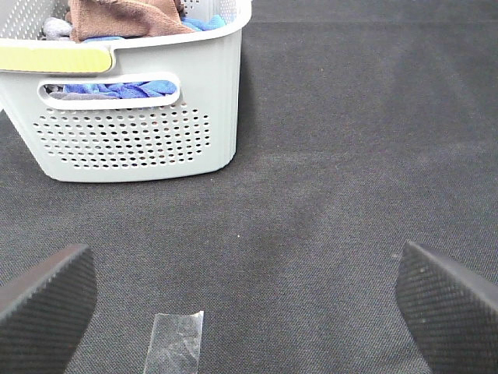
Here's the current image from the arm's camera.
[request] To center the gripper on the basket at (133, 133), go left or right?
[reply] left
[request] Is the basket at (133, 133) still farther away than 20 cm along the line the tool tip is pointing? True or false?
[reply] true
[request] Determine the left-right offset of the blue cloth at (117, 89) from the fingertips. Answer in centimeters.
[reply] left by 13.8
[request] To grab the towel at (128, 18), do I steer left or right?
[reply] left
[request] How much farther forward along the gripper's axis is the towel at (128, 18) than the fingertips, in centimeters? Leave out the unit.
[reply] 38.7
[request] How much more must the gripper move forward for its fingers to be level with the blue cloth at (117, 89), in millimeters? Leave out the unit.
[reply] 326
